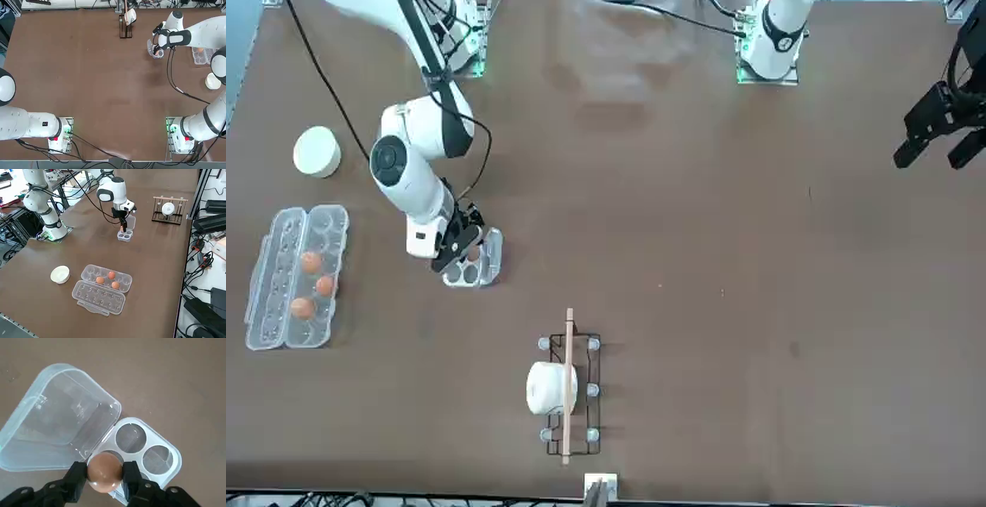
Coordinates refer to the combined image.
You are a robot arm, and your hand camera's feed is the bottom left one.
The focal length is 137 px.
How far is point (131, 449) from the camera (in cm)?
19.5
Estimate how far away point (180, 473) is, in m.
0.21
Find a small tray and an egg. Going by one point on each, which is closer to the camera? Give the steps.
Small tray: at (172, 454), depth ≈ 18.0 cm
Egg: at (103, 472), depth ≈ 12.6 cm
Depths: 12.6 < 18.0
Closer: egg
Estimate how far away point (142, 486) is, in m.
0.10
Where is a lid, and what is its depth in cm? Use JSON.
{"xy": [60, 418], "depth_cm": 14.9}
